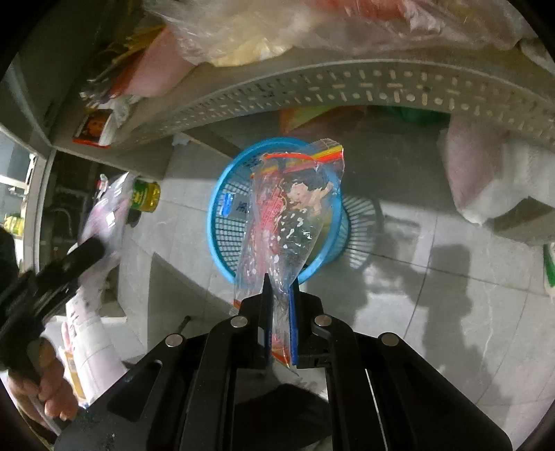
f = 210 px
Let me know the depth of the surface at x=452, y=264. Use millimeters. The camera is 315mm from the surface at x=452, y=264.
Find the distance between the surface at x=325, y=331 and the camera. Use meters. It's about 0.070m away.
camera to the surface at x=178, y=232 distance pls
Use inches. 31.6in from the camera.
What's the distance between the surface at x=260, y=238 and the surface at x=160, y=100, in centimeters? approx 36.1cm
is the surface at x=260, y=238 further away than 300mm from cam no
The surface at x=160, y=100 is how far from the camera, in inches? Close to 11.6in.
